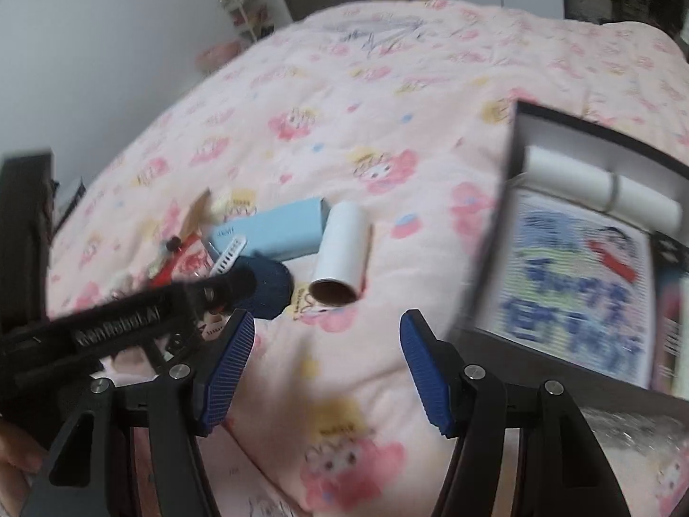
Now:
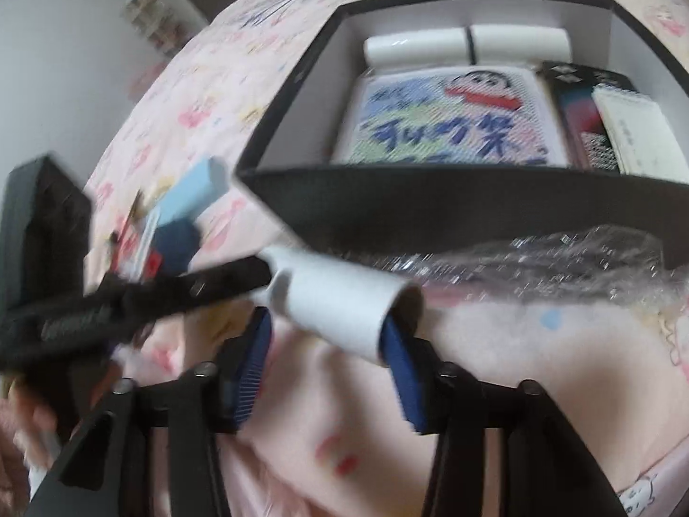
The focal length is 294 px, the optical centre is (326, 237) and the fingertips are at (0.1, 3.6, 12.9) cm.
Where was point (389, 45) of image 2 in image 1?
[549, 164]
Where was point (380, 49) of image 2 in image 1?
[541, 165]
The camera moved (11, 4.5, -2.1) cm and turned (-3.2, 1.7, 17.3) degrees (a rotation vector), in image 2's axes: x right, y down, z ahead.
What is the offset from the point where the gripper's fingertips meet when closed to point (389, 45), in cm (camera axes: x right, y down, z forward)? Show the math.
Same point in image 1: (549, 164)
Lens distortion: too large to triangulate
Estimated depth ≈ 22.9 cm
Right of the camera ≈ 5.9 cm
Down from the camera ≈ -18.1 cm
From the fingertips = (right, down, depth) − fingertips = (5.9, -18.1, 22.9) − (0.1, 3.6, 12.9) = (5.8, -21.7, 10.0) cm
Would the fingertips close on that exact spot? no
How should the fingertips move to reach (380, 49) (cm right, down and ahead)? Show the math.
Same point in image 1: (541, 165)
Lens distortion: too large to triangulate
Estimated depth ≈ 23.3 cm
Right of the camera ≈ 5.1 cm
Down from the camera ≈ -17.8 cm
From the fingertips = (right, down, depth) − fingertips = (5.1, -17.8, 23.3) − (0.1, 3.6, 12.9) = (5.0, -21.4, 10.4) cm
Would the fingertips close on that exact spot? no
